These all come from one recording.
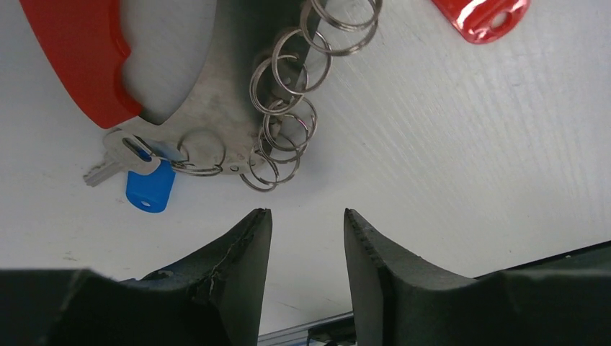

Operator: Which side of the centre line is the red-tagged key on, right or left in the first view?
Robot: right
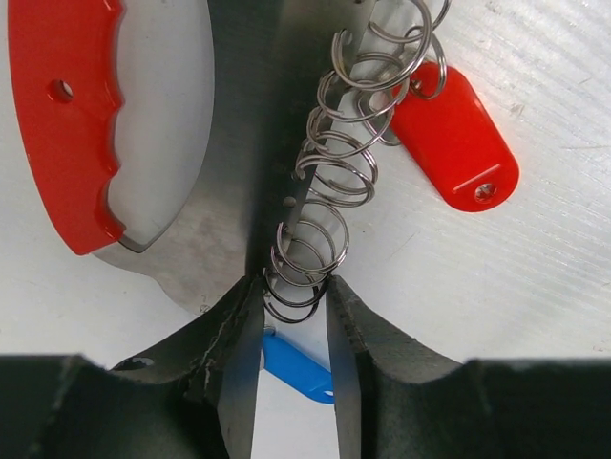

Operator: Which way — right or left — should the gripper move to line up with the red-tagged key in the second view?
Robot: right
